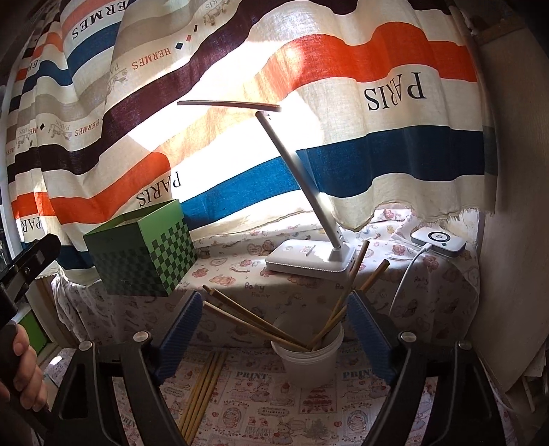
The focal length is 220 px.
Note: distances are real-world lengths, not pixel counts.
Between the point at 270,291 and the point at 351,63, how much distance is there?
0.35 meters

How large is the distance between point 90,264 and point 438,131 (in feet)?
2.33

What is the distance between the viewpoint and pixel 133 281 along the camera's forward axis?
30.8cm

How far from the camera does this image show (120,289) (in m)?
0.32

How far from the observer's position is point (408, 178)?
0.848 feet

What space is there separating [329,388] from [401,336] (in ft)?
0.89

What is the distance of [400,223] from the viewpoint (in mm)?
371

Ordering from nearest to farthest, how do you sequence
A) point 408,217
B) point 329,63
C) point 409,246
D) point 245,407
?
point 329,63, point 245,407, point 409,246, point 408,217

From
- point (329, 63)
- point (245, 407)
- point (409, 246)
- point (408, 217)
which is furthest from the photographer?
point (408, 217)

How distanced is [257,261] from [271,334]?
6.03 inches

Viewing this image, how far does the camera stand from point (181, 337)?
0.08m

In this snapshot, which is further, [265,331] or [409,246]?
[409,246]

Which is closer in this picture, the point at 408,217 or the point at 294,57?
the point at 294,57

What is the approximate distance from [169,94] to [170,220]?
0.25 m

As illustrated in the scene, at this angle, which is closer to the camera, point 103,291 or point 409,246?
point 409,246

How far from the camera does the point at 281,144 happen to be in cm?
27.8

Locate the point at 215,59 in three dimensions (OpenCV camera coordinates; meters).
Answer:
(-0.102, -0.286, 0.288)

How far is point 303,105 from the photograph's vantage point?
232 mm

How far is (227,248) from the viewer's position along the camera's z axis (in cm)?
42.1

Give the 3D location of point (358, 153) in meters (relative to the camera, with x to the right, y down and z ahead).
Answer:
(0.098, -0.082, 0.233)

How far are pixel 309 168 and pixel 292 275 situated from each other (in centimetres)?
15.6

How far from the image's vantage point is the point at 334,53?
0.642 ft

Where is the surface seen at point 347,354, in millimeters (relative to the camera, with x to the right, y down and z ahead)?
(123, 220, 303)
